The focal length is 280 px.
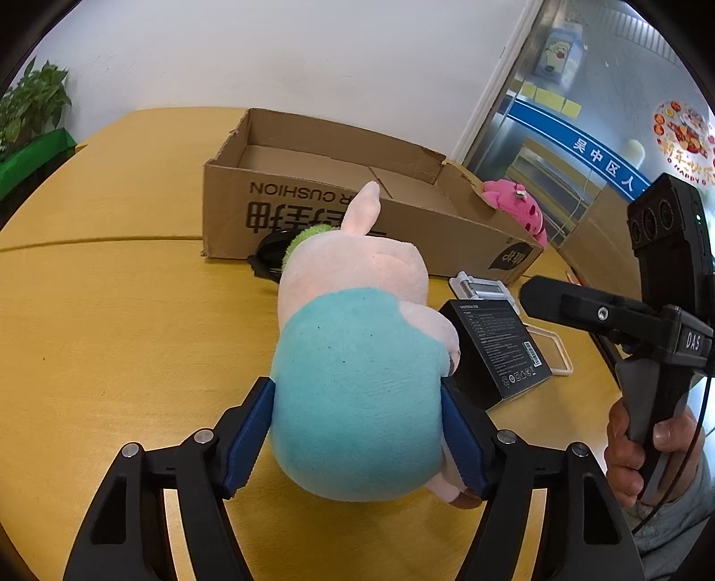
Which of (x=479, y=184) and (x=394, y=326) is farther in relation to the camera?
(x=479, y=184)

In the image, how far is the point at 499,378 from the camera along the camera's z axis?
18.1cm

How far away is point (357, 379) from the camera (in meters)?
0.091

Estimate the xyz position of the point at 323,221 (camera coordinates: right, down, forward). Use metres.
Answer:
(-0.023, -0.067, 0.207)

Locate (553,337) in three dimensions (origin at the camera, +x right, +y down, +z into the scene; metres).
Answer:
(0.295, 0.044, 0.323)

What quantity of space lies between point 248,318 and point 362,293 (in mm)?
108

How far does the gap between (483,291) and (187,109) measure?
0.938 m

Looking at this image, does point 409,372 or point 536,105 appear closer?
point 409,372

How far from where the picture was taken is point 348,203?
199mm

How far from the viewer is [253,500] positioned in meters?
0.110

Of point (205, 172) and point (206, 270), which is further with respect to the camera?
point (206, 270)

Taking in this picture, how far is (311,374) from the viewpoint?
0.313 feet

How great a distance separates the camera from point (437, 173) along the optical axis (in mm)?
561

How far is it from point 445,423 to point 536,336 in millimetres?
302

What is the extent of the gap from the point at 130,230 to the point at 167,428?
0.658ft

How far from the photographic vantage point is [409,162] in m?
0.530

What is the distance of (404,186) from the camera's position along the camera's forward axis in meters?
0.477

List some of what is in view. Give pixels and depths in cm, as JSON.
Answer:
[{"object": "plush pig", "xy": [357, 371], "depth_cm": 9.3}, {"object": "yellow table", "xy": [133, 322], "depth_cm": 14.7}]
